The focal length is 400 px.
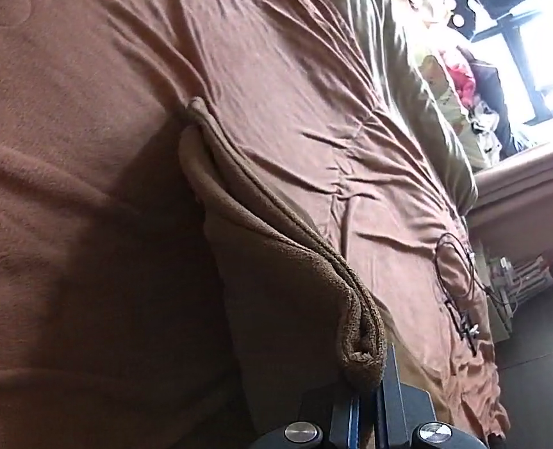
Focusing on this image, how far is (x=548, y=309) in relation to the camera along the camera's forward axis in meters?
1.732

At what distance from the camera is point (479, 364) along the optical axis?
85.7 centimetres

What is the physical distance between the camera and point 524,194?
164.5cm

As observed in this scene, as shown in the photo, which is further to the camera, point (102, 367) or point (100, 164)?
point (100, 164)

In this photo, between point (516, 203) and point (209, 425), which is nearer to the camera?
point (209, 425)

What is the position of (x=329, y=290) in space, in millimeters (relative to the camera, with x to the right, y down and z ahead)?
(17, 21, 126)

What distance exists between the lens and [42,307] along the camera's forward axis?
18.4cm

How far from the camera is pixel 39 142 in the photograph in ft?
0.717

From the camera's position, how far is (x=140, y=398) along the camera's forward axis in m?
0.209

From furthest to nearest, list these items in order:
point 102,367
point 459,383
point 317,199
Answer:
1. point 459,383
2. point 317,199
3. point 102,367

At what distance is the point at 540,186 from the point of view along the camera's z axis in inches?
62.86

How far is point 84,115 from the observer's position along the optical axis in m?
0.256

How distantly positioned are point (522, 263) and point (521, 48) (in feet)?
4.441

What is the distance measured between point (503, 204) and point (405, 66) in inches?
39.32

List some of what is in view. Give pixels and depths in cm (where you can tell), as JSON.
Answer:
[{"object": "tan fleece cloth", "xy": [290, 255]}, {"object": "bed", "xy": [40, 140], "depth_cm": 21.9}]

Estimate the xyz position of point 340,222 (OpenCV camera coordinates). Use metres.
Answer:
(0.090, -0.003, 0.553)

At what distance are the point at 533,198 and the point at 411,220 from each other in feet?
4.148

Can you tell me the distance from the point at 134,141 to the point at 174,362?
0.165m
